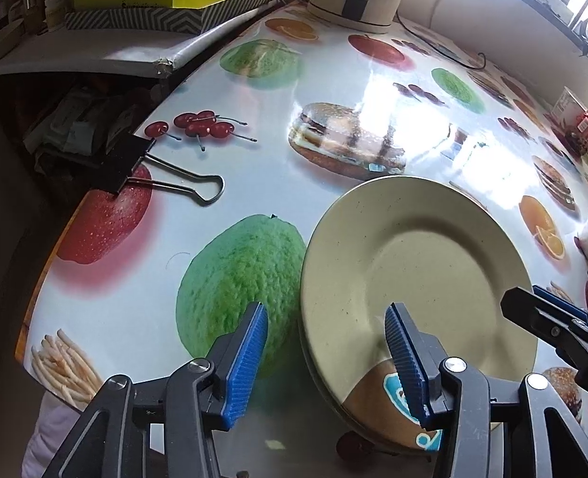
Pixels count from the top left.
Give me the depth of the spot at [170, 157]. Give it in mm. Roughly is fine. Just the number.

180

Which one is closer up, the spot at [147, 312] or the spot at [134, 152]?

spot at [147, 312]

depth of the spot at [348, 336]
Give it in mm. Roughly is fine. Just the number.

114

